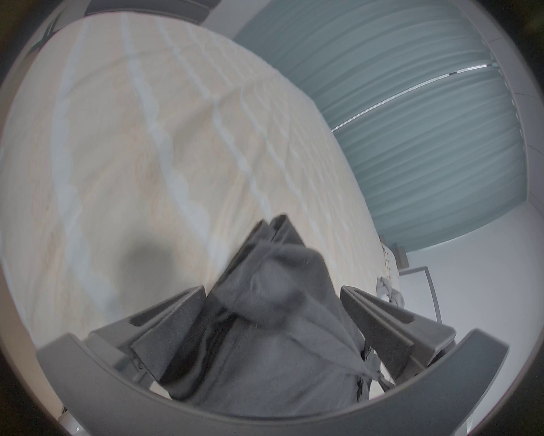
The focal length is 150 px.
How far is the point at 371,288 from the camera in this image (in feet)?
1.513

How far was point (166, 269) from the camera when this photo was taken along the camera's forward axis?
0.243 feet

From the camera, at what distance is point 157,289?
0.066 meters

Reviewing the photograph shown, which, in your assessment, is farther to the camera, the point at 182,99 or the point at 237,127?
the point at 237,127

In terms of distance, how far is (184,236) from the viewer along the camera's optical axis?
89 mm

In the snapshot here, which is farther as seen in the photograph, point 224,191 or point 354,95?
point 354,95

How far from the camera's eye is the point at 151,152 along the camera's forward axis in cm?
8.1

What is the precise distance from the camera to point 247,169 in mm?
154

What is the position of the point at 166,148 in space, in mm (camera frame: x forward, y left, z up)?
(90, 79, 53)

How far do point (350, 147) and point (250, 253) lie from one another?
151.6 cm

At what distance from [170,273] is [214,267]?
3.1 cm

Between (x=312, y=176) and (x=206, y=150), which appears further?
(x=312, y=176)

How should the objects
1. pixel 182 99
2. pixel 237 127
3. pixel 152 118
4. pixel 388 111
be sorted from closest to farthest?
pixel 152 118 < pixel 182 99 < pixel 237 127 < pixel 388 111

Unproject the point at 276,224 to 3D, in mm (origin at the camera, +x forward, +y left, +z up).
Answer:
(155, -6, -7)

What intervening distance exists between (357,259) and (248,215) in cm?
38.7

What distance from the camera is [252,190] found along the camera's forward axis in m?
0.150

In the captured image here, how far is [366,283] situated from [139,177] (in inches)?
22.33

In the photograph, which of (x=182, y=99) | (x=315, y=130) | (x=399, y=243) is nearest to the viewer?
(x=182, y=99)

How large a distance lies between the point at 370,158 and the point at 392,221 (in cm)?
76.5

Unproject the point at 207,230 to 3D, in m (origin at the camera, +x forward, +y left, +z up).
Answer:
(0.103, 0.046, -0.009)

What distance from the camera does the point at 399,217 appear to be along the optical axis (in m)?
1.302

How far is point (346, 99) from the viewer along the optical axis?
100.3 cm
